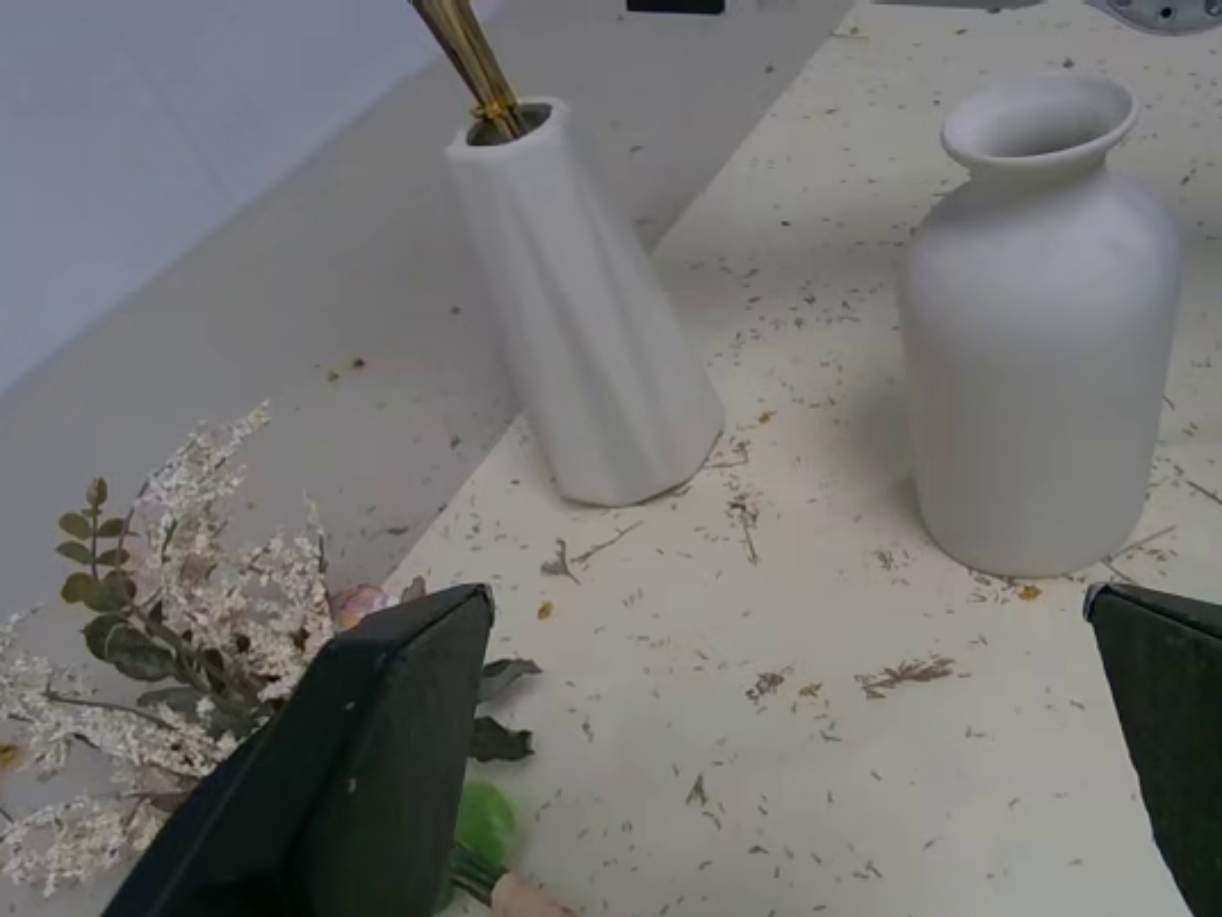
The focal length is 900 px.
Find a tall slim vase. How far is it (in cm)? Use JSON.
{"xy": [623, 409], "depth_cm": 32.4}
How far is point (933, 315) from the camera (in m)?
0.236
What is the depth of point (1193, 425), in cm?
31.8
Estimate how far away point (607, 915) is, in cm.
25.3
